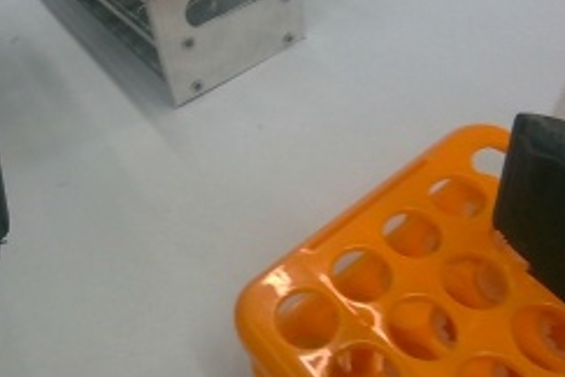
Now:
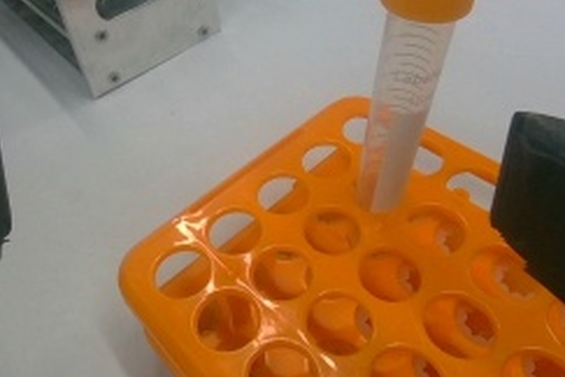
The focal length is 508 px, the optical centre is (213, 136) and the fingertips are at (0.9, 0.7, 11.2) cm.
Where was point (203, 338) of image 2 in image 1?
out of view
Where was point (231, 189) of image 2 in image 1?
[353, 224]
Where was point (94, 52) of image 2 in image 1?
[179, 60]
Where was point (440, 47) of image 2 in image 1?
out of view
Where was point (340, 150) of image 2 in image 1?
[472, 184]
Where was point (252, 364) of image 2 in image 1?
out of view
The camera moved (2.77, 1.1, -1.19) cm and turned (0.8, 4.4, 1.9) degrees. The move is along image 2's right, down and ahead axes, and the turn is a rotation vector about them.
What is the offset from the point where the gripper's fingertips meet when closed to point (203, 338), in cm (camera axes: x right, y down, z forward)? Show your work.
In image 1: out of view, so can't triangulate
Estimated depth ~ 14.5 cm
Right of the camera = (x - centre x) * depth / focal length = (203 - 213) * 14.5 / 508 = -0.3 cm
Down from the camera = (y - centre y) * depth / focal length = (338 - 136) * 14.5 / 508 = 5.8 cm
From the fingertips = (right, down, depth) - fingertips = (-0.3, 5.8, 14.5) - (0.9, 0.7, 11.2) = (-1.2, 5.1, 3.3) cm
Between the fingers? no
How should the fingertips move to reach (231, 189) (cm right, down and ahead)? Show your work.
In image 1: (353, 224)
Lens distortion: small
Without the rotation = (353, 224) rotated by (-0.8, -4.4, -1.9) degrees = (315, 226)
Disparity in x = 315 - 231 = 84 px
Pixels from centre = 315 - 213 = 102 px
Depth = (focal length * move right - pixels from centre * move ahead) / disparity = (508 * 2.77 - 102 * (-1.19)) / 84 = (1407.16 - (-121.38)) / 84 = 1528.54 / 84 = 18.2 cm
Right of the camera = (x - centre x) * depth / focal length = (231 - 213) * 18.2 / 508 = 0.6 cm
Down from the camera = (y - centre y) * depth / focal length = (189 - 136) * 18.2 / 508 = 1.9 cm
From the fingertips = (right, down, depth) - fingertips = (0.6, 1.9, 18.2) - (0.9, 0.7, 11.2) = (-0.3, 1.2, 7.0) cm
Between the fingers? no
